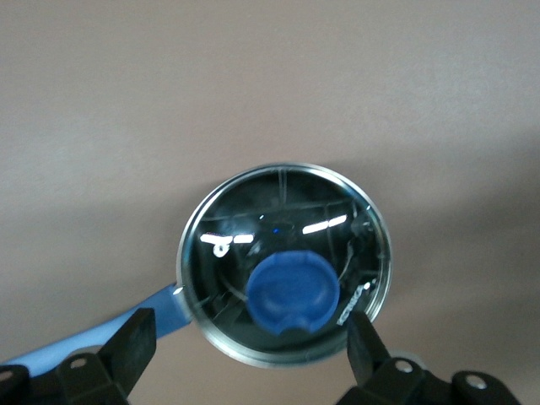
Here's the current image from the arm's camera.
Can I get the width of the blue knob at 294,291? Tell me briefly.

roughly 0.060 m

